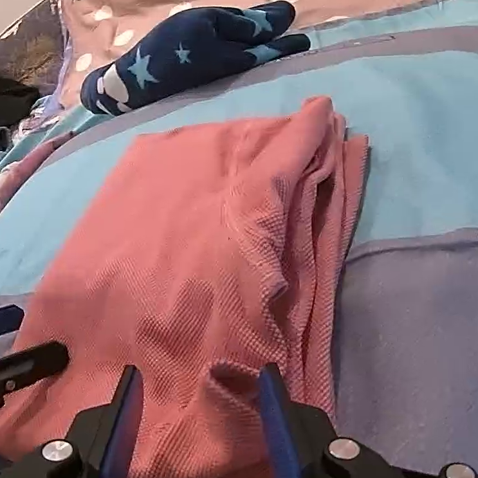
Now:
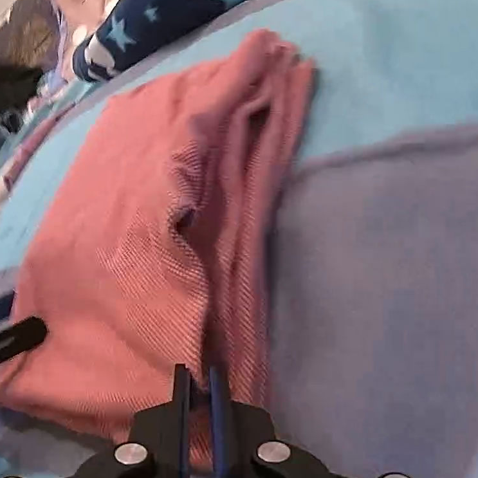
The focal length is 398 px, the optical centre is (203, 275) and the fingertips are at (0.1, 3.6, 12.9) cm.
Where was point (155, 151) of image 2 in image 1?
[203, 203]
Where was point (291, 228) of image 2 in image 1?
[358, 308]
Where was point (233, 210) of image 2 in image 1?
[309, 281]
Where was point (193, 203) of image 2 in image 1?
[282, 279]
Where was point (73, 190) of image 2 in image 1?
[104, 225]
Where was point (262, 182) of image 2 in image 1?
[331, 257]
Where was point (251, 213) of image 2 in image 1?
[325, 287]
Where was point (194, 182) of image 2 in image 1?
[280, 254]
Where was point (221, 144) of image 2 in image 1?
[293, 212]
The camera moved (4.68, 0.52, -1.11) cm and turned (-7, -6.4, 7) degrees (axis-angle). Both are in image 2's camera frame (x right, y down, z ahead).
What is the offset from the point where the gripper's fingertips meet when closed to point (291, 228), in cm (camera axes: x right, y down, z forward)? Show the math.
Match in image 1: (358, 308)
Lens distortion: small
With the camera's turn undone = (358, 308) rotated by (7, 6.4, -7) degrees = (412, 237)
Parallax in x = 412 - 291 = 121 px
Pixels from centre = 412 - 203 = 209 px
Depth = (focal length * move right - pixels from centre * move ahead) / parallax = (398 * 4.68 - 209 * (-1.11)) / 121 = (1862.64 - (-231.99)) / 121 = 2094.63 / 121 = 17.3 cm
Right of the camera = (x - centre x) * depth / focal length = (291 - 203) * 17.3 / 398 = 3.8 cm
Down from the camera = (y - centre y) * depth / focal length = (228 - 275) * 17.3 / 398 = -2.0 cm
Offset = (right, down, depth) - fingertips = (3.8, -2.0, 17.3) - (0.1, 3.6, 12.9) = (3.7, -5.6, 4.4) cm
Would closing now pinch that exact spot? no
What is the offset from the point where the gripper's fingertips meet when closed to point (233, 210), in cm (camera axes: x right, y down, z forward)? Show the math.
Match in image 1: (309, 281)
Lens distortion: small
With the camera's turn undone = (309, 281) rotated by (7, 6.4, -7) degrees = (356, 215)
Parallax in x = 356 - 233 = 123 px
Pixels from centre = 356 - 203 = 153 px
Depth = (focal length * move right - pixels from centre * move ahead) / parallax = (398 * 4.68 - 153 * (-1.11)) / 123 = (1862.64 - (-169.83)) / 123 = 2032.47 / 123 = 16.5 cm
Right of the camera = (x - centre x) * depth / focal length = (233 - 203) * 16.5 / 398 = 1.2 cm
Down from the camera = (y - centre y) * depth / focal length = (210 - 275) * 16.5 / 398 = -2.7 cm
Offset = (right, down, depth) - fingertips = (1.2, -2.7, 16.5) - (0.1, 3.6, 12.9) = (1.1, -6.3, 3.6) cm
Would closing now pinch that exact spot? no
